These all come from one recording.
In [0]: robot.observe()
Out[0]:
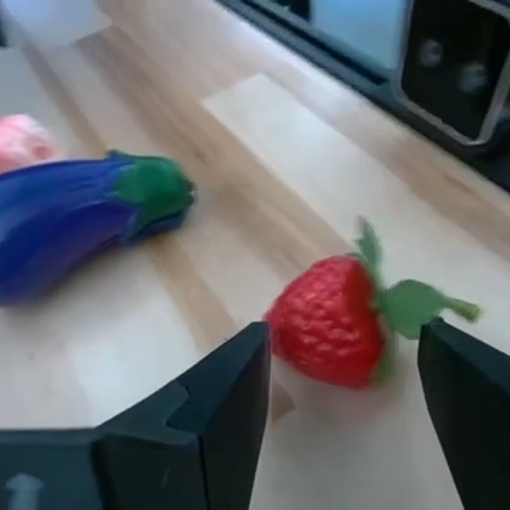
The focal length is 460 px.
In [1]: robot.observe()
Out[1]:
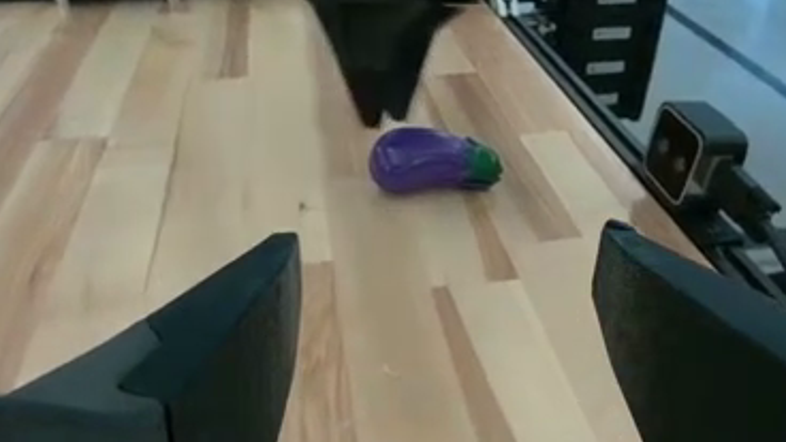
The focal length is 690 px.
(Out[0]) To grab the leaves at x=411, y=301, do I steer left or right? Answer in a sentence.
For the leaves at x=411, y=301, it's right.

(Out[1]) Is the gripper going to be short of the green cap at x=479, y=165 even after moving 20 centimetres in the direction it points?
yes

